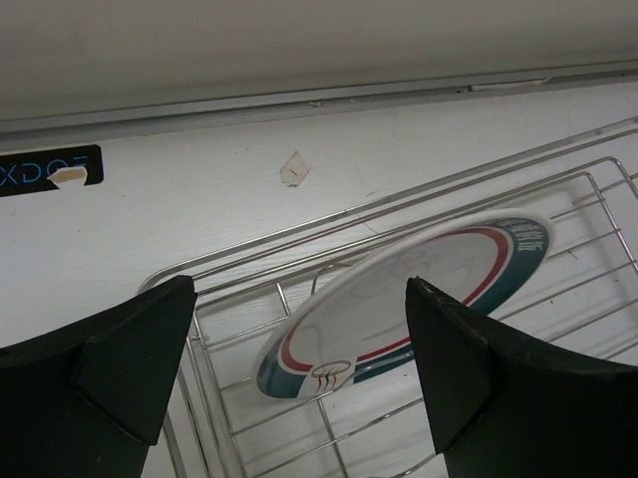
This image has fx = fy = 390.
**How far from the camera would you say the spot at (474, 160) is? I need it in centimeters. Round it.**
37 cm from the camera.

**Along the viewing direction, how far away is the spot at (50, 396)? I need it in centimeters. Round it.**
It's about 7 cm away.

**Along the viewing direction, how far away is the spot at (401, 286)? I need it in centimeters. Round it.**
Maybe 20 cm.

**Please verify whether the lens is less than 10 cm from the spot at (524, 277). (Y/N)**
N

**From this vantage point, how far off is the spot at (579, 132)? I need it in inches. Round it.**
It's roughly 16 in from the lens.

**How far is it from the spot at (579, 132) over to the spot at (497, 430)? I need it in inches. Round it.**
Around 17 in, point to point.

